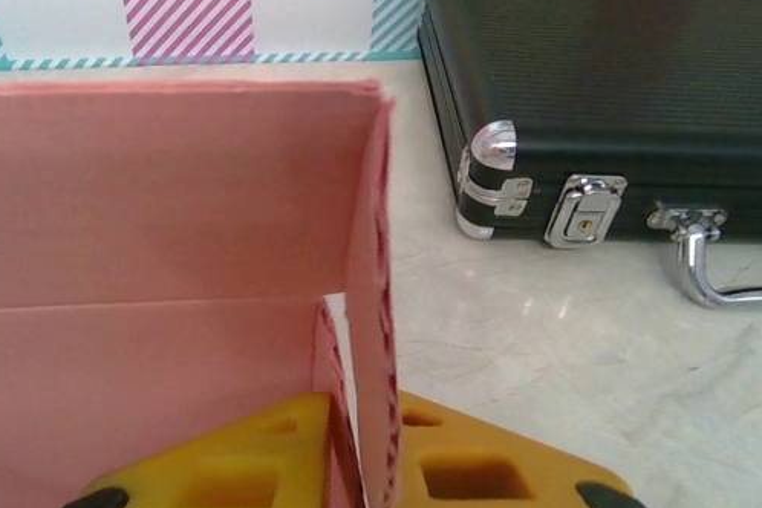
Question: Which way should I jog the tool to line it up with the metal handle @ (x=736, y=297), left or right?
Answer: right

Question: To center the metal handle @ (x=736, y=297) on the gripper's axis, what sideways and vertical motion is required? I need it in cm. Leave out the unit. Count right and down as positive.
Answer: [17.4, 8.4]

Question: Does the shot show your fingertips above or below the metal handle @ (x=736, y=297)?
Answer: below

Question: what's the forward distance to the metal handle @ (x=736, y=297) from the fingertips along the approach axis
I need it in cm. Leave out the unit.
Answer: 15.1

